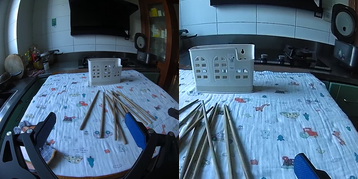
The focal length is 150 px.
- distant one of the white plastic utensil holder at column 223, row 68, the point at column 260, row 63: The point at column 260, row 63
- distance camera to the rice cooker at column 349, row 52: 919 millimeters
- depth at the point at column 179, row 27: 1122 millimeters
